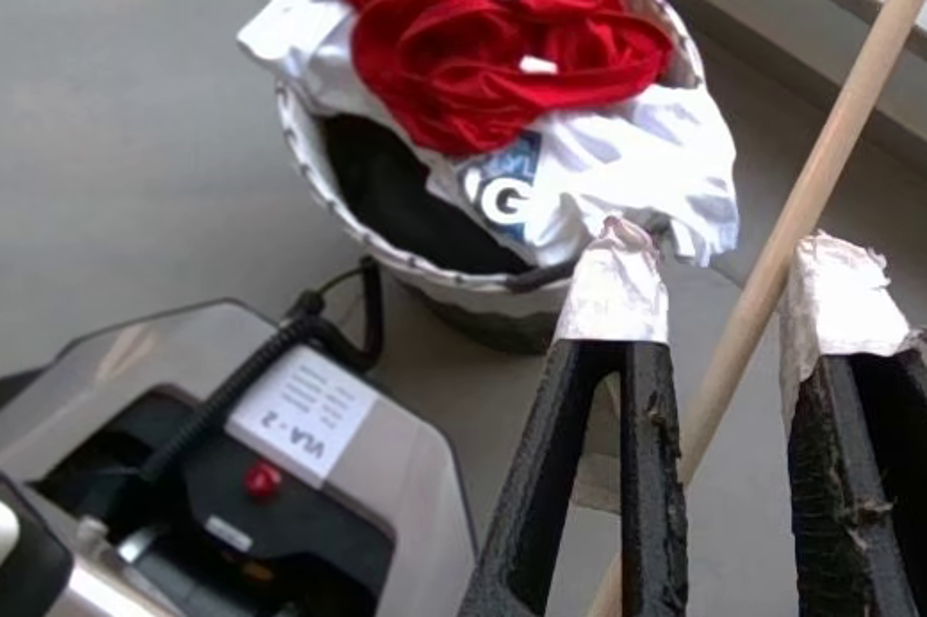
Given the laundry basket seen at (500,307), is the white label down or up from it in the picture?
down
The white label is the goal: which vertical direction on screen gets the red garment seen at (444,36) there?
down
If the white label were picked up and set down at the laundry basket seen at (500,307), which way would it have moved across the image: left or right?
right
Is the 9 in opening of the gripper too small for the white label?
no
